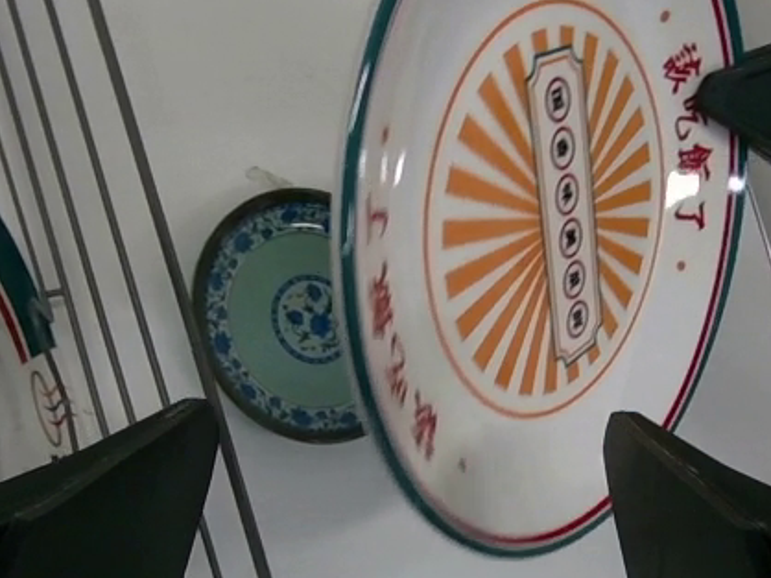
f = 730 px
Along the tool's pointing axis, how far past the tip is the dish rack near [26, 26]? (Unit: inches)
10.9 inches

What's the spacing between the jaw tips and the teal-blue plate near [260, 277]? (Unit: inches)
11.3 inches

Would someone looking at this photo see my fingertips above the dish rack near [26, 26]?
no

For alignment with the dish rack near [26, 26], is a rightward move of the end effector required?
no

